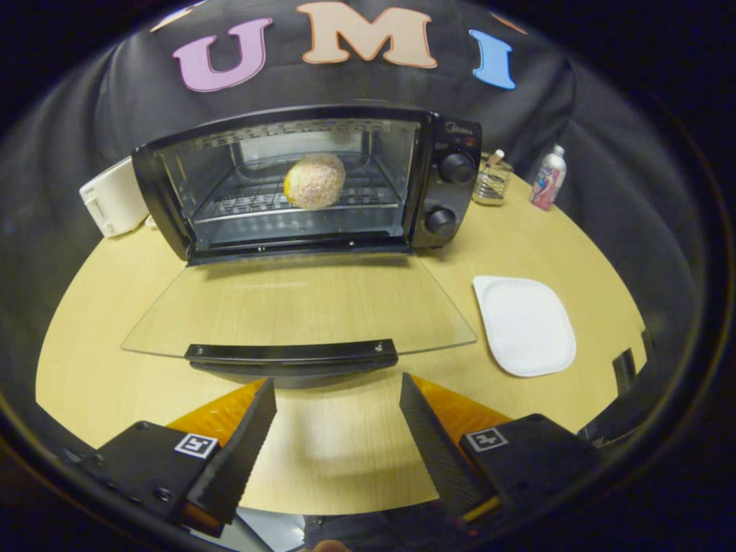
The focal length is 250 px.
Verify: the spot at pixel 537,355 has smaller depth from the camera than the spot at pixel 359,429. True or false? -> false
Estimate the camera's range to the spot at pixel 394,251. (in cm) Number only. -> 27.8
What's the depth of the spot at pixel 438,198 in this frame, in cm? Number only. -> 24.1
